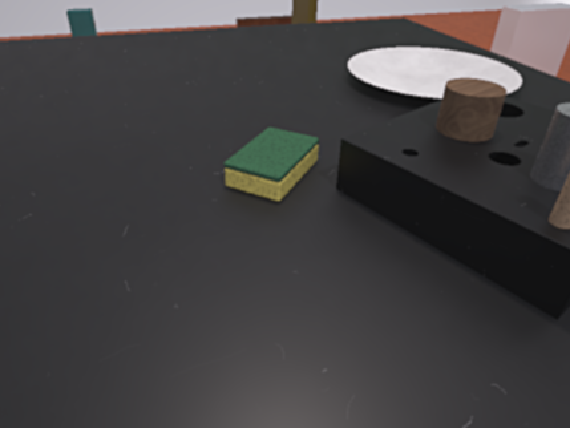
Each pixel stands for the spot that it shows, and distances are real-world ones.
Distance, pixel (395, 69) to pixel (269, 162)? 41.0 cm.
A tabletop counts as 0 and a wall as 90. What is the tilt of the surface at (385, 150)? 1°.
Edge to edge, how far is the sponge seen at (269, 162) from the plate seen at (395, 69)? 19.1 cm.
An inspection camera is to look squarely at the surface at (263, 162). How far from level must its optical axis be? 90°.
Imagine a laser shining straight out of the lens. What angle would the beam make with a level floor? 36°.
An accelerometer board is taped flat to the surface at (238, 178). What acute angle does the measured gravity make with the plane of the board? 1°.
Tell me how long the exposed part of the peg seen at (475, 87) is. 4.0 cm.
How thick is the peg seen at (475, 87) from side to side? 4.9 cm.
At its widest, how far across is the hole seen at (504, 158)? 2.5 cm.
